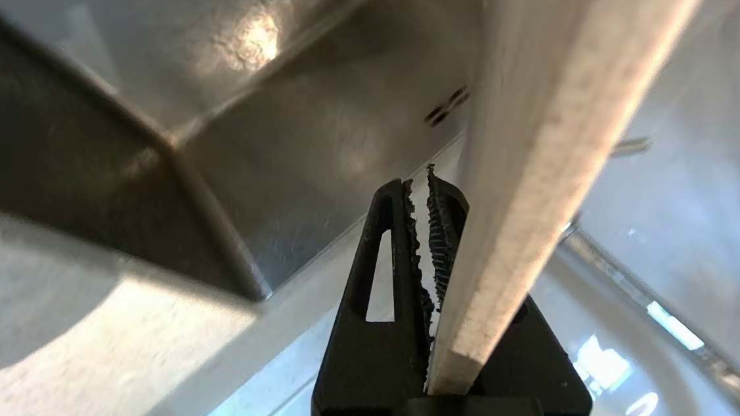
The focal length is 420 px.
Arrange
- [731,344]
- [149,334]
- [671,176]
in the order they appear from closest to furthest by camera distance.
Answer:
[149,334] < [731,344] < [671,176]

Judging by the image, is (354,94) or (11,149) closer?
(11,149)

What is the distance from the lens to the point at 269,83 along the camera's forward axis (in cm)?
44.7

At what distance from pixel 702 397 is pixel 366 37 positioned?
1.523 feet

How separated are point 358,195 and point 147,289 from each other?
0.662 feet

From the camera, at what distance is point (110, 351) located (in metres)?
0.25

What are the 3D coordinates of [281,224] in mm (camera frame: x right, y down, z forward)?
(-84, 15, 397)

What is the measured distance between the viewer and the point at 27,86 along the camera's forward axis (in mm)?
269

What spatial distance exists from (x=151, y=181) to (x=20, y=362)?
0.559ft

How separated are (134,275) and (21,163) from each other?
76 millimetres

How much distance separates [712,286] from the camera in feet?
1.28

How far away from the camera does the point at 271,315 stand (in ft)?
1.20

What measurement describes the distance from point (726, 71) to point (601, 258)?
0.30 metres

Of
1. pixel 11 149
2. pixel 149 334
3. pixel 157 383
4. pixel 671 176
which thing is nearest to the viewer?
pixel 11 149

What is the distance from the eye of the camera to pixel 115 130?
0.35 m

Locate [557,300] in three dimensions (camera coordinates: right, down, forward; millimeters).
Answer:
(184, 90, 407)

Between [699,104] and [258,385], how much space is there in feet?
1.86

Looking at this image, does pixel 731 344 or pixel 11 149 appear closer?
pixel 11 149

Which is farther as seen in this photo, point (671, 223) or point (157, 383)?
point (671, 223)

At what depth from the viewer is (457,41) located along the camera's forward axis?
1.399 ft

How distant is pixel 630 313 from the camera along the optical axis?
388 millimetres

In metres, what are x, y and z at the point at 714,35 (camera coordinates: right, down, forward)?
(0.406, -0.204, 0.480)

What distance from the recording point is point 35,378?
22.7 centimetres
